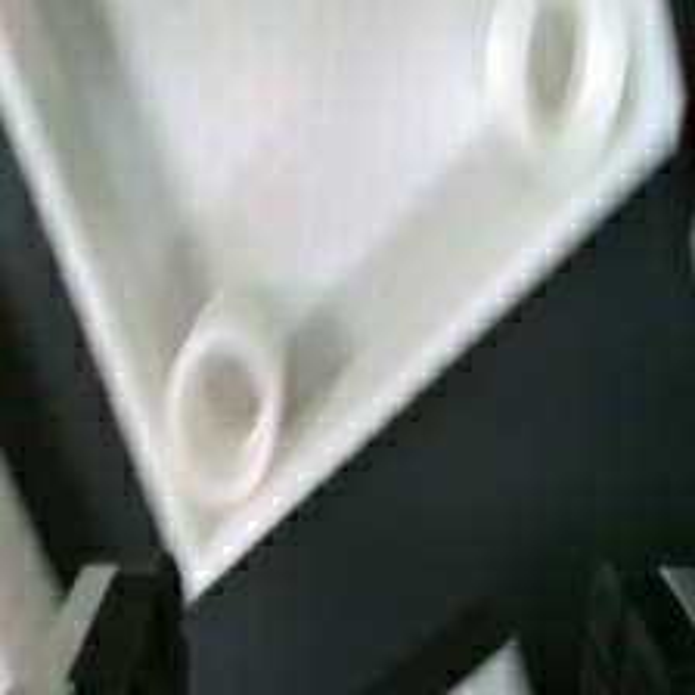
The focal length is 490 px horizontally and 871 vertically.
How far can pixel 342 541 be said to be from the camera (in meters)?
0.186

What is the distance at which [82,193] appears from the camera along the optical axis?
0.496ft

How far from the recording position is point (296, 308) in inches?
6.71

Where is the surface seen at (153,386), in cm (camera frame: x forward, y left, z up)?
(16.2, 6.6, -0.8)

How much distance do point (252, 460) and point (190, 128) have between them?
0.065 metres

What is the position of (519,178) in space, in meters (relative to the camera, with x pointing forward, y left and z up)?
(0.169, -0.058, 0.032)

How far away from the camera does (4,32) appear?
0.136 meters

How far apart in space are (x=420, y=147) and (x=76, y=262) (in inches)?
4.21

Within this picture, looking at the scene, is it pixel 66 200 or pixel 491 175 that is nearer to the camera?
pixel 66 200

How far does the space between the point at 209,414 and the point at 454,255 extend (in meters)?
0.091

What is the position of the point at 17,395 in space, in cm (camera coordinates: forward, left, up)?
(17.1, 11.7, -1.1)

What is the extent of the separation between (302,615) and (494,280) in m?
0.102

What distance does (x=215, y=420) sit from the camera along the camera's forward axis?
174 mm

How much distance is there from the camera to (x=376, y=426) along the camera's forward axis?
180 millimetres

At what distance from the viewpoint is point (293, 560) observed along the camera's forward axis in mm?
187

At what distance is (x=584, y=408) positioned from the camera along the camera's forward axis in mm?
183

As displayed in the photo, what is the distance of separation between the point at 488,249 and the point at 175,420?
0.110m

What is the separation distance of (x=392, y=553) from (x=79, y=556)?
11.7cm

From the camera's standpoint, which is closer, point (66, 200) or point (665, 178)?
point (66, 200)

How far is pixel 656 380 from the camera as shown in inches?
7.23
